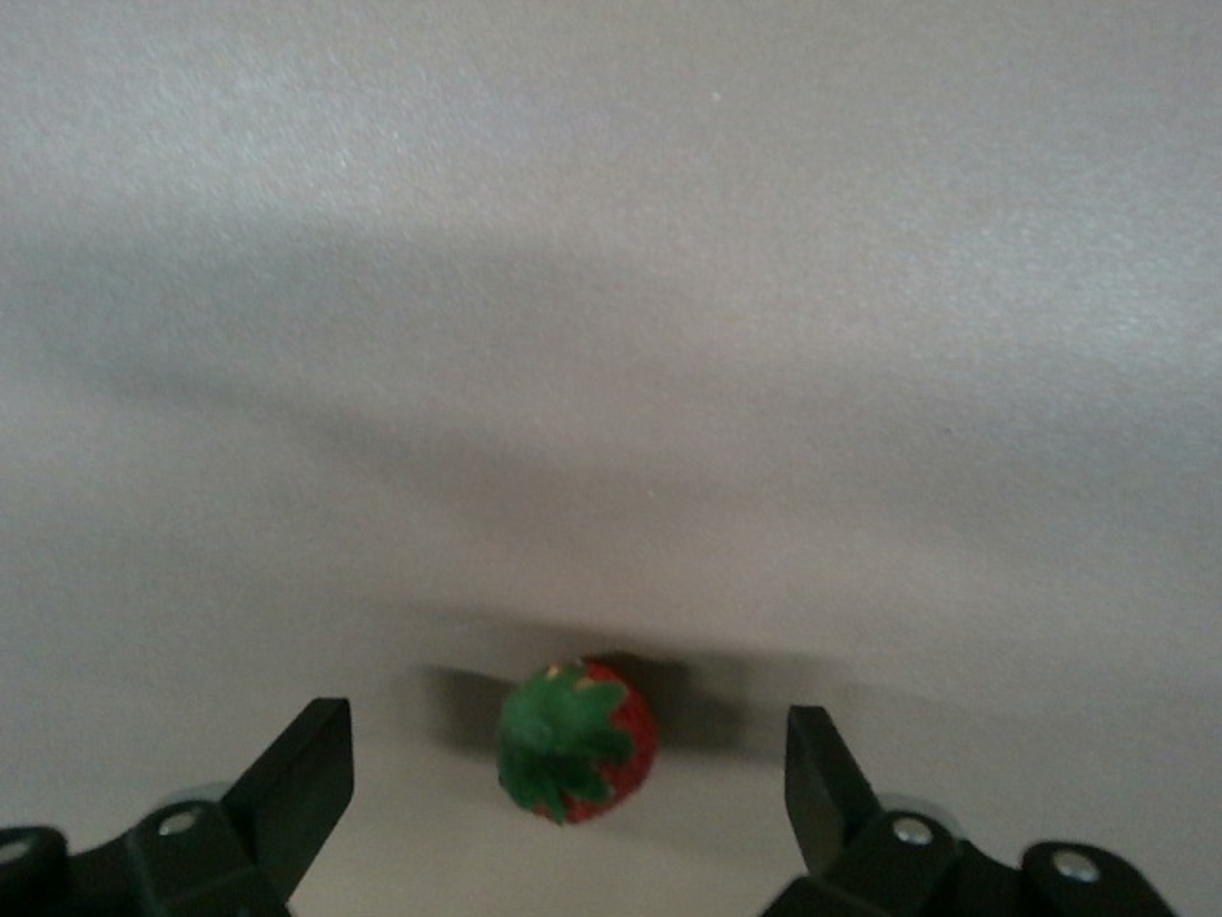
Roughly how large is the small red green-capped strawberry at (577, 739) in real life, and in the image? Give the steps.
Actual span ≈ 3.1 cm
Edge pixels: (500, 778), (645, 705)
Apparent span = √((645 − 500)² + (778 − 705)²) = 162 px
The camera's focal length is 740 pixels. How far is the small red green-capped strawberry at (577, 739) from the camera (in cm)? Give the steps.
Depth = focal length × actual span ÷ apparent span = 740 × 3.1 ÷ 162 = 14.2 cm
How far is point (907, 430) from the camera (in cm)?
14.3
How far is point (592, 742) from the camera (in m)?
0.14
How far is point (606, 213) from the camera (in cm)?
13.9
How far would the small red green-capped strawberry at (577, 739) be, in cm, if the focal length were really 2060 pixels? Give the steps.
Depth = focal length × actual span ÷ apparent span = 2060 × 3.1 ÷ 162 = 39.4 cm
